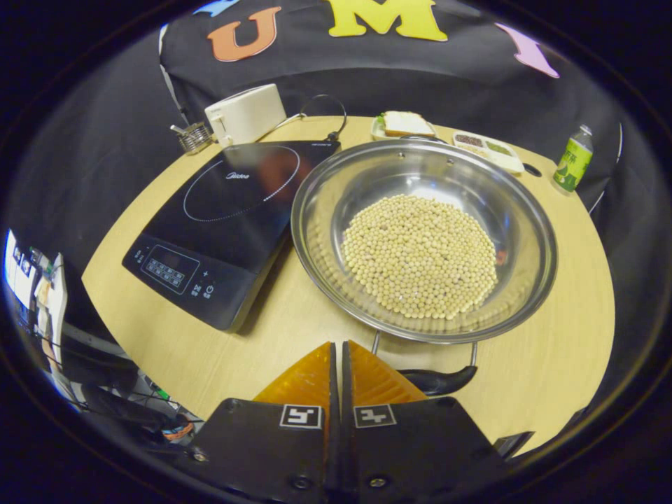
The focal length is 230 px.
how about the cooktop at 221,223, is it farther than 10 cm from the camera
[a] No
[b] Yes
[b] Yes
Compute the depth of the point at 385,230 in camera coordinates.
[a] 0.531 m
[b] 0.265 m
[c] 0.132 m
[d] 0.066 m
[b] 0.265 m
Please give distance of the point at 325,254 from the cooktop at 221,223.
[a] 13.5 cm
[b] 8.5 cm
[a] 13.5 cm
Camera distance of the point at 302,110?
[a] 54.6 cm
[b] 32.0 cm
[a] 54.6 cm
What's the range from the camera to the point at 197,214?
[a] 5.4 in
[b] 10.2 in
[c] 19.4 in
[b] 10.2 in
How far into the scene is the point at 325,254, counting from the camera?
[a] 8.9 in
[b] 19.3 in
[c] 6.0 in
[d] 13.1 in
[a] 8.9 in
